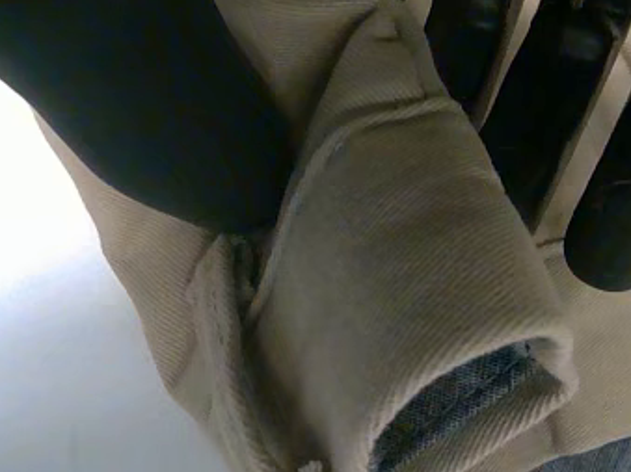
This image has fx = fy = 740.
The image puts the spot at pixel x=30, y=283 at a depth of 15.3 centimeters.
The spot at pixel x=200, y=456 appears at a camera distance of 14.6 centimeters.
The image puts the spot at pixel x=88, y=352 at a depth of 15.0 centimeters.
